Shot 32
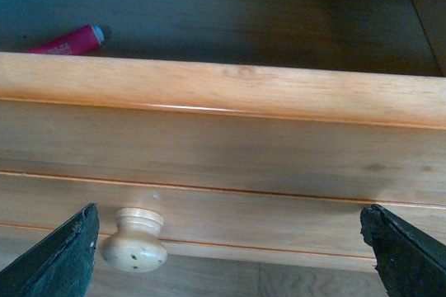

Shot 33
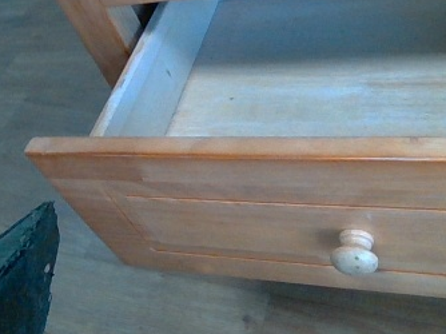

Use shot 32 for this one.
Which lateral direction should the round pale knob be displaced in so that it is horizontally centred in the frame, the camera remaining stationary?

right

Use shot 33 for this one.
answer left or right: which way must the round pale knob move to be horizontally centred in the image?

left

